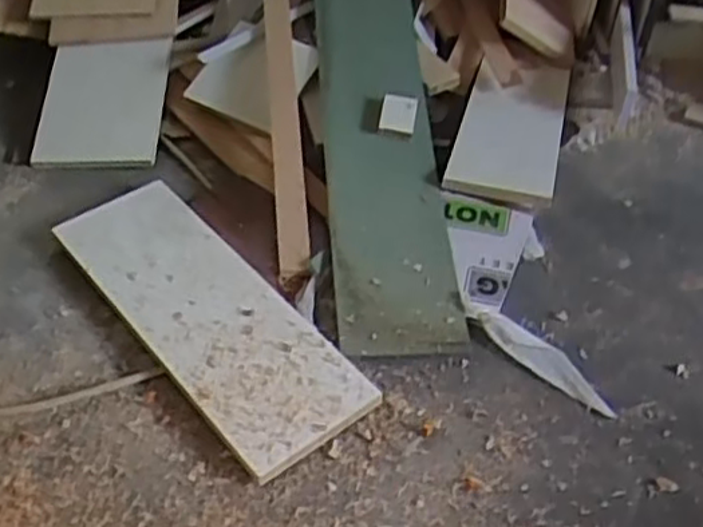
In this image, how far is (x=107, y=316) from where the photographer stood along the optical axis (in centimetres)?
104.6

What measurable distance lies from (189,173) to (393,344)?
45.3cm

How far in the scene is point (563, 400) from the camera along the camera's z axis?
947 millimetres

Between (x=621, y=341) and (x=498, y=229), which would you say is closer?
(x=621, y=341)

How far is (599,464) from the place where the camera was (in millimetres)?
889

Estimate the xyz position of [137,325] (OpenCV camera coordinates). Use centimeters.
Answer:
(-25.8, 7.5, 100.8)

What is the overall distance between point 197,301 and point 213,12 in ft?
1.977

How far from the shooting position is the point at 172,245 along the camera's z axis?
42.93 inches

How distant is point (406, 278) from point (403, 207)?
0.319 feet

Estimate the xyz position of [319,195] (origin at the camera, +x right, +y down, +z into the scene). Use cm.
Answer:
(-4.5, -9.5, 117.0)

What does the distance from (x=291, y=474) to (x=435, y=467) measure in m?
0.153

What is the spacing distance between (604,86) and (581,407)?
1.798 feet

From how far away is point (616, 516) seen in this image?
837 millimetres

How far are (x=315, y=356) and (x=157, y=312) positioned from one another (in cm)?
20.7

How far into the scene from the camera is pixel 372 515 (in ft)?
2.791

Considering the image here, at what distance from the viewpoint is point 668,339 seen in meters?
0.993

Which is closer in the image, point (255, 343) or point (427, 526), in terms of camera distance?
point (427, 526)

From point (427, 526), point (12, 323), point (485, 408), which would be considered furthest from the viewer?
point (12, 323)

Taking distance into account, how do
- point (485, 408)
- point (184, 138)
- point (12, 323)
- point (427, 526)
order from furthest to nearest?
point (184, 138)
point (12, 323)
point (485, 408)
point (427, 526)

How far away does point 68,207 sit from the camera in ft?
4.083

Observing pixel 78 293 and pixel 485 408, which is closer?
pixel 485 408

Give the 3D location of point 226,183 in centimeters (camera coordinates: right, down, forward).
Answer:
(-18.1, -11.6, 121.4)

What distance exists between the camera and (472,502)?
0.857m
